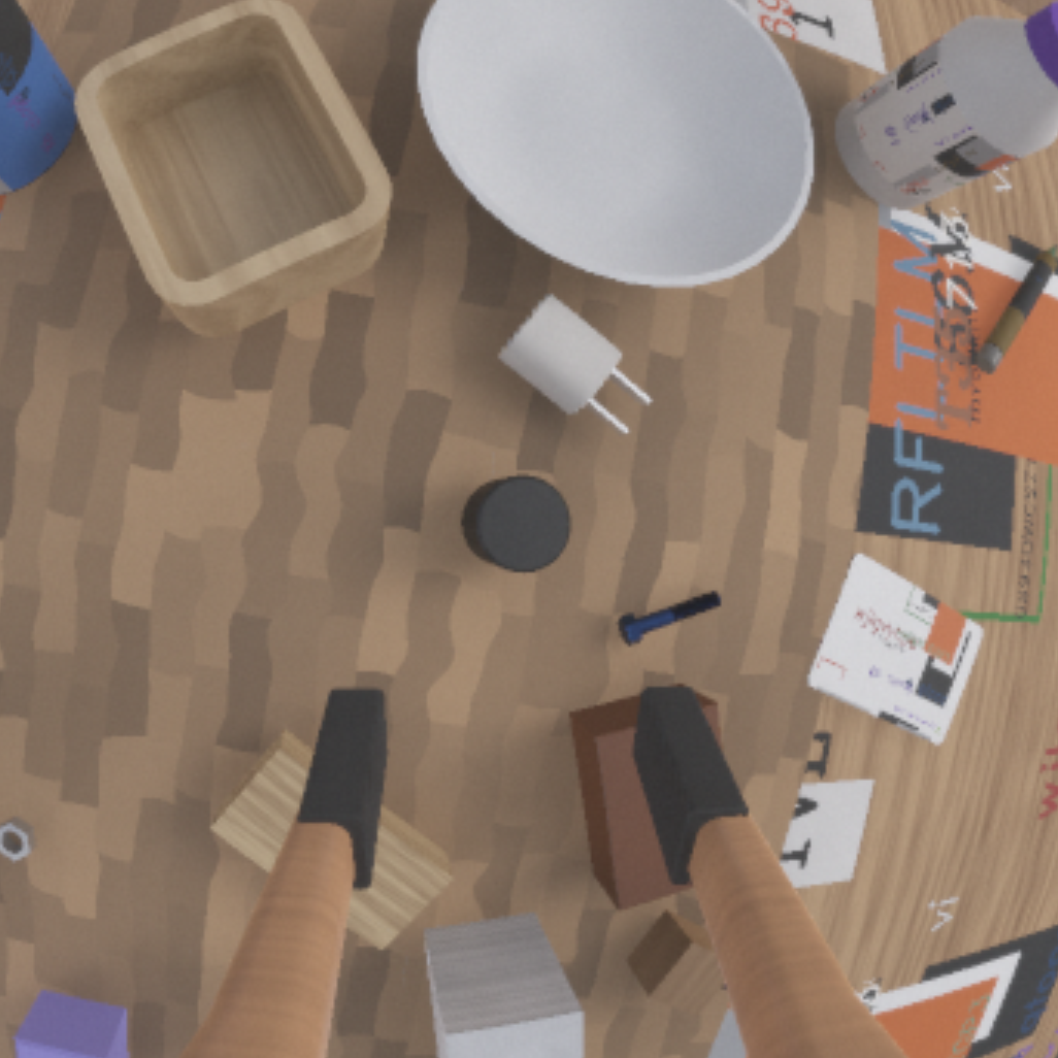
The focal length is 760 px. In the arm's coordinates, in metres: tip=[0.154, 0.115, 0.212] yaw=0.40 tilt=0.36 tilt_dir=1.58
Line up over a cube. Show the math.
Cube: at (679, 963)
Going straight down, the gripper lands at: (434, 623)
Error right in the picture: about 0.084 m
Error up in the picture: about -0.121 m
Picture right, in the arm's axes = (cos(yaw), sin(yaw)) = (cos(0.40), sin(0.40)) = (0.921, 0.389)
Picture up, in the arm's axes = (-sin(yaw), cos(yaw)) = (-0.389, 0.921)
Move = error right * picture right + error up * picture up = 0.084 * (0.921, 0.389) + (-0.121) * (-0.389, 0.921) = (0.124, -0.079) m
Target = tip + move = (0.154, 0.115) + (0.124, -0.079) = (0.278, 0.036) m
Length of the move = sqrt(0.124^2 + (-0.079)^2) = 0.147 m
Lined up before the move (within 0.02 m)? 0.147 >= 0.02, so no
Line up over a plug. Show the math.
Plug: at (567, 360)
Going straight down, the gripper lands at: (434, 623)
Error right in the picture: about 0.037 m
Error up in the picture: about 0.081 m
Picture right, in the arm's axes = (cos(yaw), sin(yaw)) = (cos(0.40), sin(0.40)) = (0.921, 0.389)
Picture up, in the arm's axes = (-sin(yaw), cos(yaw)) = (-0.389, 0.921)
Move = error right * picture right + error up * picture up = 0.037 * (0.921, 0.389) + 0.081 * (-0.389, 0.921) = (0.003, 0.089) m
Target = tip + move = (0.154, 0.115) + (0.003, 0.089) = (0.157, 0.204) m
Length of the move = sqrt(0.003^2 + 0.089^2) = 0.089 m
Lined up before the move (within 0.02 m)? 0.089 >= 0.02, so no
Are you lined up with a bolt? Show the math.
Bolt: at (663, 617)
Going straight down, the gripper lands at: (434, 623)
Error right in the picture: about 0.074 m
Error up in the picture: about 0.001 m
Picture right, in the arm's axes = (cos(yaw), sin(yaw)) = (cos(0.40), sin(0.40)) = (0.921, 0.389)
Picture up, in the arm's axes = (-sin(yaw), cos(yaw)) = (-0.389, 0.921)
Move = error right * picture right + error up * picture up = 0.074 * (0.921, 0.389) + 0.001 * (-0.389, 0.921) = (0.068, 0.030) m
Target = tip + move = (0.154, 0.115) + (0.068, 0.030) = (0.222, 0.145) m
Length of the move = sqrt(0.068^2 + 0.030^2) = 0.074 m
Lined up (within 0.02 m)? 0.074 >= 0.02, so no
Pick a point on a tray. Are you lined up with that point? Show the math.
Tray: at (236, 165)
Going straight down, the gripper lands at: (434, 623)
Error right in the picture: about -0.066 m
Error up in the picture: about 0.150 m
Picture right, in the arm's axes = (cos(yaw), sin(yaw)) = (cos(0.40), sin(0.40)) = (0.921, 0.389)
Picture up, in the arm's axes = (-sin(yaw), cos(yaw)) = (-0.389, 0.921)
Move = error right * picture right + error up * picture up = -0.066 * (0.921, 0.389) + 0.150 * (-0.389, 0.921) = (-0.119, 0.112) m
Target = tip + move = (0.154, 0.115) + (-0.119, 0.112) = (0.035, 0.227) m
Length of the move = sqrt((-0.119)^2 + 0.112^2) = 0.163 m
Lined up (within 0.02 m)? 0.163 >= 0.02, so no
